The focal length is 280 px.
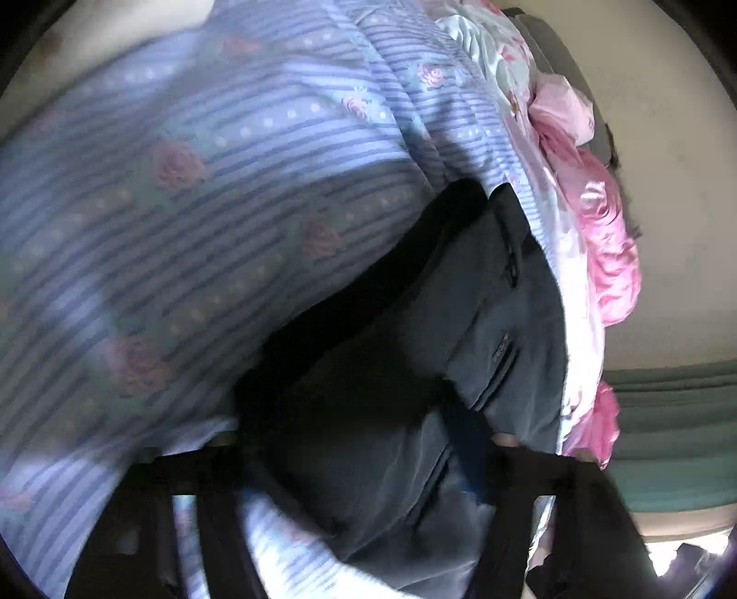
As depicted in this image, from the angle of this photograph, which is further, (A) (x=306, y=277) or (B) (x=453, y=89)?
(B) (x=453, y=89)

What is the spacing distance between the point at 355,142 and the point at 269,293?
0.077 metres

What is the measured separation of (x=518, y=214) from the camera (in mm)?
148

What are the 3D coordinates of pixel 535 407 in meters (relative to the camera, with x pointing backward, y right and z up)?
(-0.217, 0.157, -0.087)

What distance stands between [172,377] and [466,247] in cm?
12.3

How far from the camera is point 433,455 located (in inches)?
4.50

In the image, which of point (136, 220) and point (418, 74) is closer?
point (136, 220)

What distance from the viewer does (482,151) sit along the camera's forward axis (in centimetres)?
17.5

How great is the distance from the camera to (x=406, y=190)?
5.28 inches

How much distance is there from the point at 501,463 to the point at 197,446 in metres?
0.096

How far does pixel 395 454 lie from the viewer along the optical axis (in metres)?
0.093

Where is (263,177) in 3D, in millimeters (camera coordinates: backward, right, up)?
(-89, -37, 49)

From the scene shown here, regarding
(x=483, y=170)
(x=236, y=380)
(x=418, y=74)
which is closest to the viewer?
(x=236, y=380)

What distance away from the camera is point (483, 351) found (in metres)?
0.138

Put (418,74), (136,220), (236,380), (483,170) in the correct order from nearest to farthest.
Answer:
(136,220) → (236,380) → (418,74) → (483,170)

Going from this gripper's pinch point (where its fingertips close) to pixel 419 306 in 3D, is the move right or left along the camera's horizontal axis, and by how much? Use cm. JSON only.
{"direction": "right", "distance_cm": 2.0}

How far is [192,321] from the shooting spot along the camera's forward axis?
0.076 m

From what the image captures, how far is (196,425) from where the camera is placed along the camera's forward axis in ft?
0.248

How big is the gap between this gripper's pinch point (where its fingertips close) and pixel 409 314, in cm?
5.0

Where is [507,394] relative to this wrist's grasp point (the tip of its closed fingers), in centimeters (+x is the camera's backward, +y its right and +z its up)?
(-3.7, 9.6, -2.0)

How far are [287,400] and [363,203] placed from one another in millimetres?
86

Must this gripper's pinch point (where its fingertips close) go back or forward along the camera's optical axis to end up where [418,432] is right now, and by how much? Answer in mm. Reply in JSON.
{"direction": "back", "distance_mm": 32}

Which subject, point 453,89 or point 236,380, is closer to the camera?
point 236,380

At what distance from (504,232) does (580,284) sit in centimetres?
33.8

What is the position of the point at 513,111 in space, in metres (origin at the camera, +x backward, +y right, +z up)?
(-0.309, 0.229, 0.310)

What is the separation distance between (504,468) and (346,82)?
6.56 inches

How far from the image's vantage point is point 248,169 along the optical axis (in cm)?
8.5
